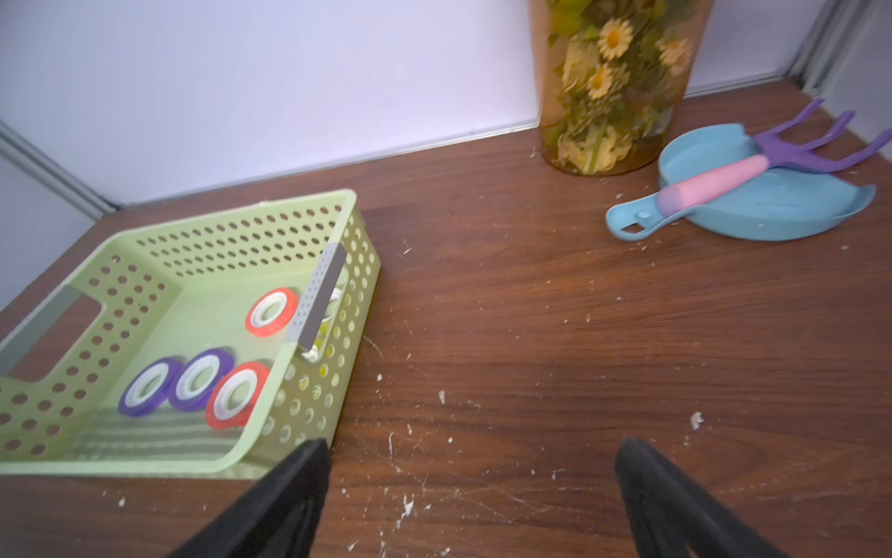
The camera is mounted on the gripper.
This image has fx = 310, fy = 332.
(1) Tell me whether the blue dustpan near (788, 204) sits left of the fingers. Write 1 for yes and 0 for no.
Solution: 0
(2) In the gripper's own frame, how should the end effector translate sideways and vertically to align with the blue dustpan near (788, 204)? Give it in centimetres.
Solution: right by 27.0 centimetres, up by 2.5 centimetres
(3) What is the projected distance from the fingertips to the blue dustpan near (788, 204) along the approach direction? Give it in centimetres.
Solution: 20.4 centimetres
